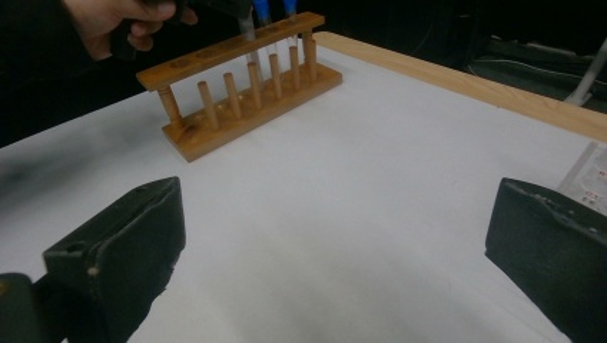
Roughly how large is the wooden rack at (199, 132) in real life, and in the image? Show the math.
True size ≈ 19.9 cm
Edge pixels: (169, 115), (315, 56)
Size in the image = sqrt((315 - 169)^2 + (115 - 56)^2) = 157 px
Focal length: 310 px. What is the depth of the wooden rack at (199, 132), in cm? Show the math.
Depth = focal length * true size / size in the image = 310 * 19.9 / 157 = 39.3 cm
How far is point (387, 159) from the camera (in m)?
0.322
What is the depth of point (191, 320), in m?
0.217
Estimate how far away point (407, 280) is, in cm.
22.6
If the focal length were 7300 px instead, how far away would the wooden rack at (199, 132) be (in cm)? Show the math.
Depth = focal length * true size / size in the image = 7300 * 19.9 / 157 = 925.3 cm
